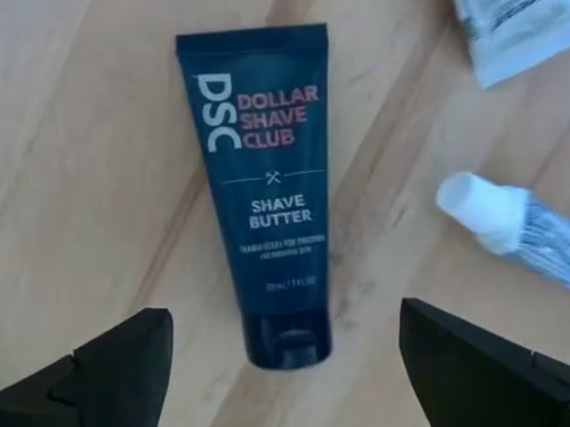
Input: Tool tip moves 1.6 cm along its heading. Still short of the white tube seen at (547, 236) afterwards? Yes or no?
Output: yes
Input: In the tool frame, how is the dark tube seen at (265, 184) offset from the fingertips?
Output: left: 0.4 cm / up: 2.8 cm / forward: 2.7 cm
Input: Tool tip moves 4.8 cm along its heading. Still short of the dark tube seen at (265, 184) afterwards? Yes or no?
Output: no
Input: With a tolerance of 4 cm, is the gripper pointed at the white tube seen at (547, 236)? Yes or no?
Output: no
